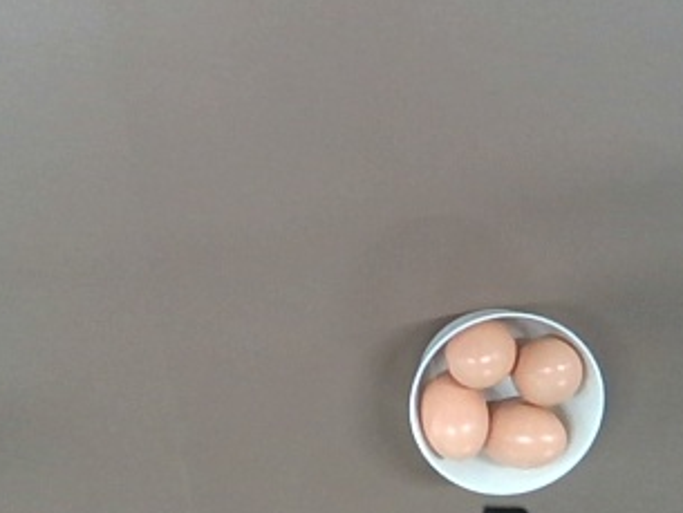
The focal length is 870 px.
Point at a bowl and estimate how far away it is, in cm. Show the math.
Position in the image: (583, 413)
Endpoints: (507, 310), (507, 493)
Span in the image = 493 - 310 = 183 px
Physical span ~ 11.3 cm
Distance from the camera = focal length * physical span / span in the image = 870 * 11.3 / 183 = 53.7 cm
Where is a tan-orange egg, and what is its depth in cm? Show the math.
Position in the image: (527, 435)
Endpoints: (490, 429), (568, 441)
Span in the image = sqrt((568 - 490)**2 + (441 - 429)**2) = 79 px
Physical span ~ 4.6 cm
Distance from the camera = focal length * physical span / span in the image = 870 * 4.6 / 79 = 50.7 cm
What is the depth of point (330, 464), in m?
0.579
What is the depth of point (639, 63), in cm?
53.1
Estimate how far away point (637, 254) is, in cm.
55.2
